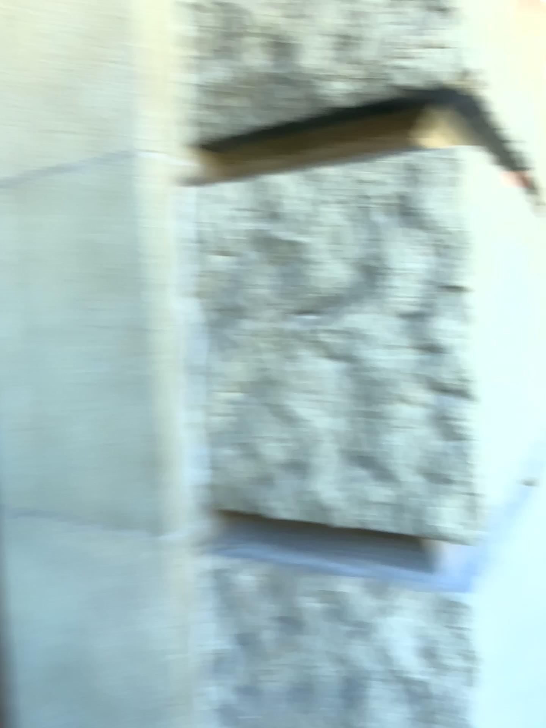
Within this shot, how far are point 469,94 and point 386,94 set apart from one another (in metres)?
0.13

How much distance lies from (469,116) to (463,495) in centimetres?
48

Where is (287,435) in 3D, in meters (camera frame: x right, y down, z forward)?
(0.02, 0.09, 0.79)

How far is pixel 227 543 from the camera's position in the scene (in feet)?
2.88

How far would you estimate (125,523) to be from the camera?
0.85 metres

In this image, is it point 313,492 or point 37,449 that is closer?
point 313,492

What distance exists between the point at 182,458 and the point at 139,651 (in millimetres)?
283

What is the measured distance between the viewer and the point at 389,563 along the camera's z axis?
30.8 inches

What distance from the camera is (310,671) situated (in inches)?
31.7

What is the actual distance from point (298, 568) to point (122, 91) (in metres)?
0.66

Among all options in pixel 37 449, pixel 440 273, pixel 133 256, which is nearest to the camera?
pixel 440 273

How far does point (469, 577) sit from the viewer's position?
2.46 feet

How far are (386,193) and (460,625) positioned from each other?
1.66ft

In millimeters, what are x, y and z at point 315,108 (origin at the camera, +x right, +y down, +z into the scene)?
(50, -306, 738)

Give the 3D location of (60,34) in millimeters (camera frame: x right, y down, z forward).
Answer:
(-293, -448, 838)

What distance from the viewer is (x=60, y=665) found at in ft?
3.11

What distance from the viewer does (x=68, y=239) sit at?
33.8 inches

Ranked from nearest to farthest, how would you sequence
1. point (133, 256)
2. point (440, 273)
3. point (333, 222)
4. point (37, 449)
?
point (440, 273) < point (333, 222) < point (133, 256) < point (37, 449)

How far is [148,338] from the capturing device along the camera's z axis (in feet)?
2.70

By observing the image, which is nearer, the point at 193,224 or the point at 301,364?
the point at 301,364

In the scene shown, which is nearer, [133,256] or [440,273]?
[440,273]

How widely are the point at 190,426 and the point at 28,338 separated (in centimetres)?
29

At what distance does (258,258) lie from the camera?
30.9 inches
